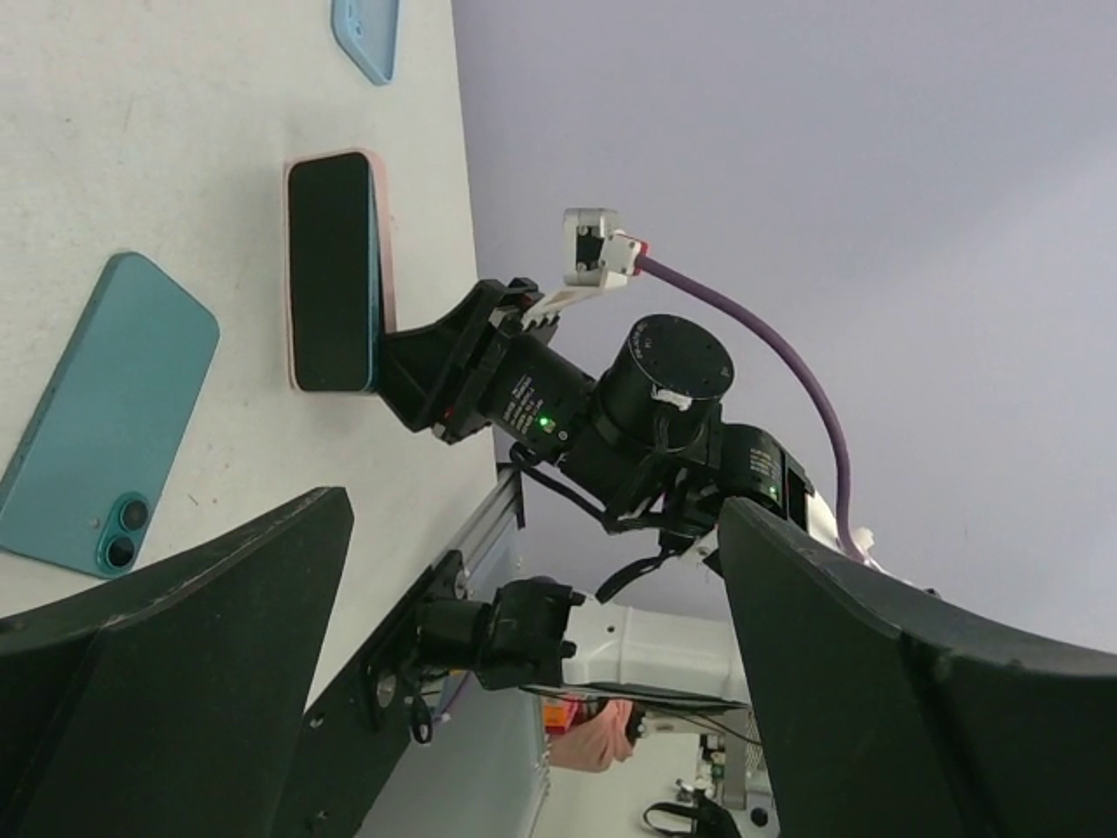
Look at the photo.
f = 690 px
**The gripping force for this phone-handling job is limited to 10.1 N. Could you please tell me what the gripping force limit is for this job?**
The gripping force limit is 10.1 N.

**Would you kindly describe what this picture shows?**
A wrist camera looks past two dark gripper fingers at a white table with phones and a light blue case-like item, while a black robot arm reaches toward a phone resting on a pink case.

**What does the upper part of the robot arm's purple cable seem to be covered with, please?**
Flexible plastic or rubber.

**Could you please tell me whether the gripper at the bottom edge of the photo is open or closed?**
It is open.

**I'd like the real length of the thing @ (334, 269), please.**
Around 141 mm

